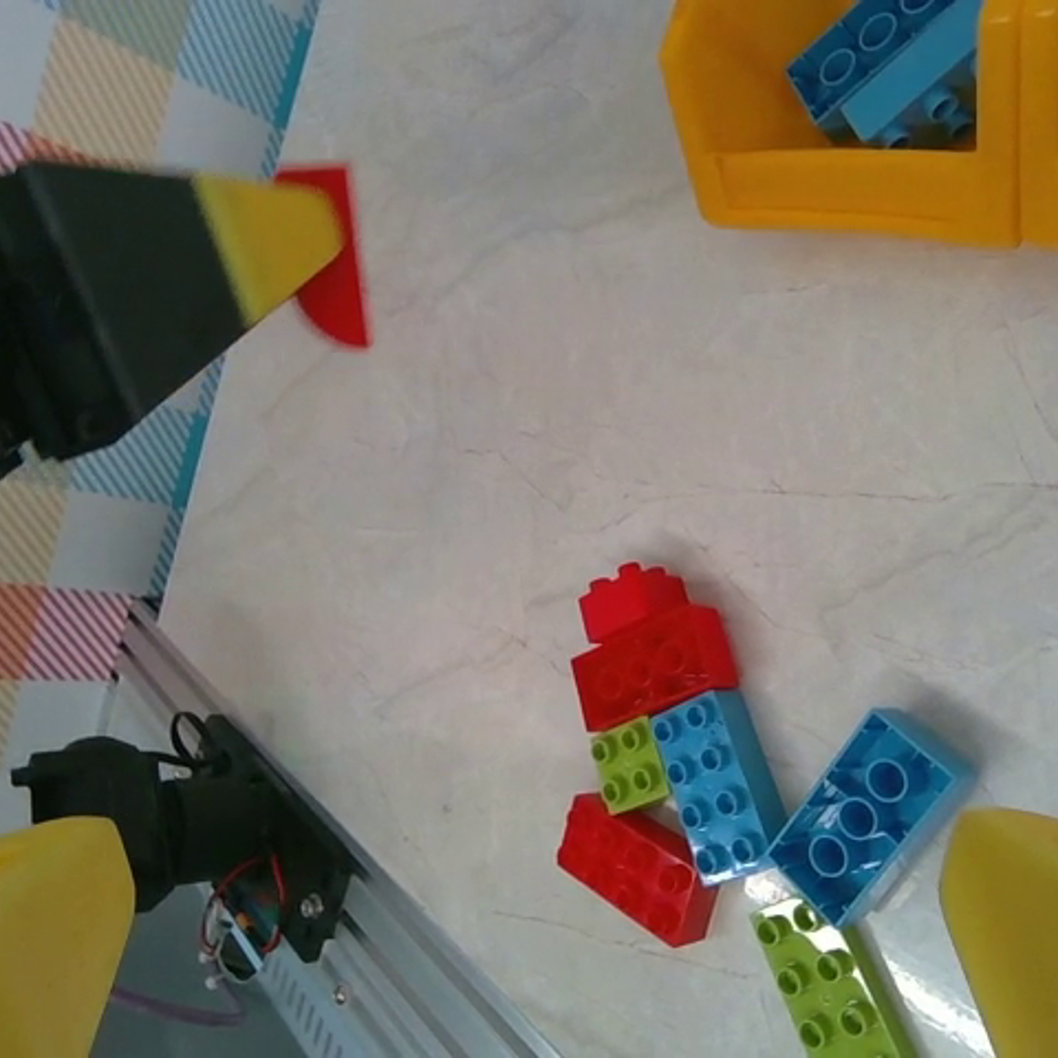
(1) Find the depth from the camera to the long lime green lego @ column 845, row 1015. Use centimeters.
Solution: About 27.4cm
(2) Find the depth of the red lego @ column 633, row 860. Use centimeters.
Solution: About 33.2cm
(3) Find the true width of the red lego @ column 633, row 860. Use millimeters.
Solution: About 35mm
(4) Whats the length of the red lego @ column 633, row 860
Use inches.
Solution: About 2.6in
